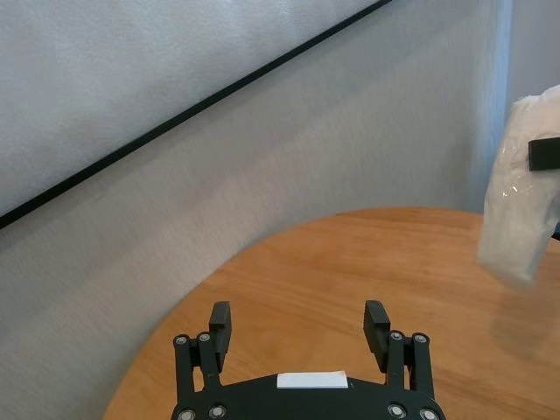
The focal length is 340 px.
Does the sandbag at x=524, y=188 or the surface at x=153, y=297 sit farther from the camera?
surface at x=153, y=297
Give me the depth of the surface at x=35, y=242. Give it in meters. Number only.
0.409
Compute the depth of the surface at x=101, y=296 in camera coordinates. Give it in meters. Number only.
0.473
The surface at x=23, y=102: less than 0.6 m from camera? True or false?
true
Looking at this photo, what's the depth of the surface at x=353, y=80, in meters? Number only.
0.655
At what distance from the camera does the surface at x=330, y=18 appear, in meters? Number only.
0.559
